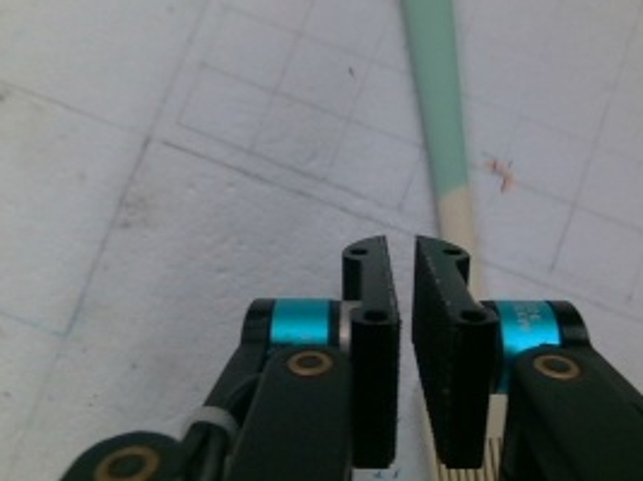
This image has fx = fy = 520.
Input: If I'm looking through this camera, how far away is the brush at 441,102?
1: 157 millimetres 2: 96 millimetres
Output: 1
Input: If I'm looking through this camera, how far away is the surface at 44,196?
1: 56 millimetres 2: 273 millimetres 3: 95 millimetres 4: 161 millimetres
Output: 4
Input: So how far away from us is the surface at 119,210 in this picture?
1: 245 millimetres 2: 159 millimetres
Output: 2
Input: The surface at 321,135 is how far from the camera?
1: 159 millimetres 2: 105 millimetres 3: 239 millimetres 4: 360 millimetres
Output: 1
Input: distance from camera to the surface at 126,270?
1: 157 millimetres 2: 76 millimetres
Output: 1
